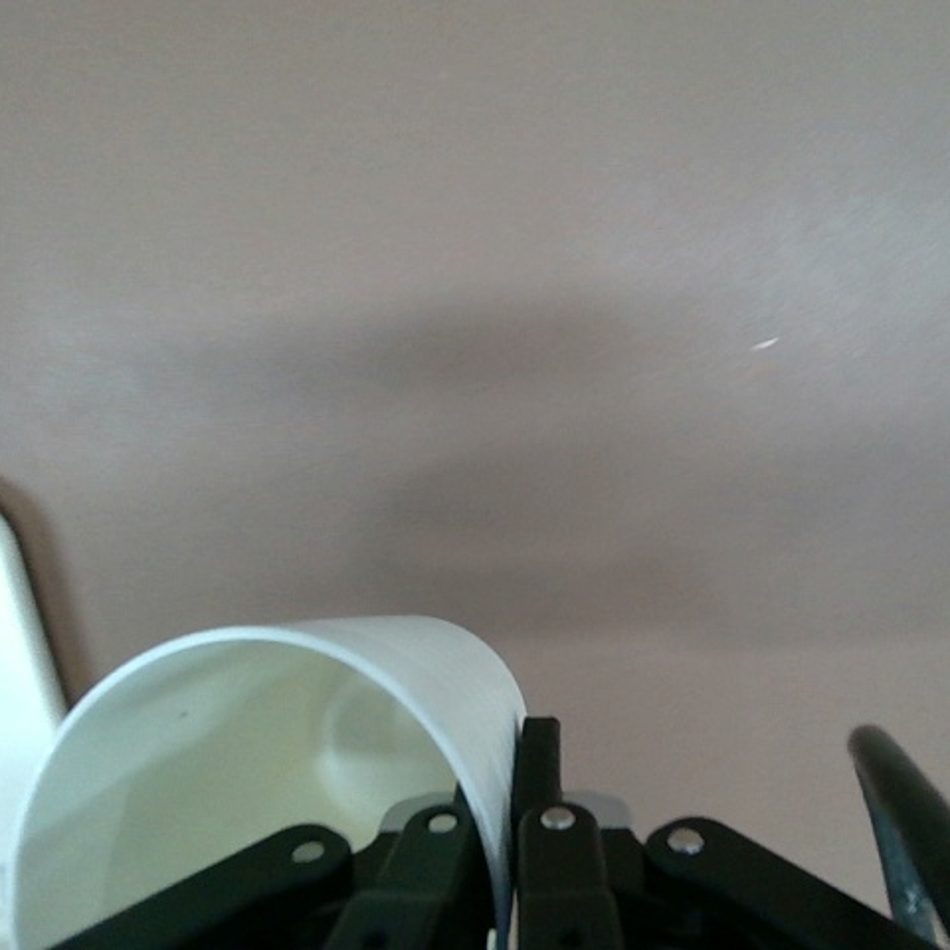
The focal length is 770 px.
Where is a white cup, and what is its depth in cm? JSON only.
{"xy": [234, 733], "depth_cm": 16.6}
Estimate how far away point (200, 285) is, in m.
0.282
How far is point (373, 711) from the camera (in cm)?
19.2
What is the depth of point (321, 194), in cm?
27.1
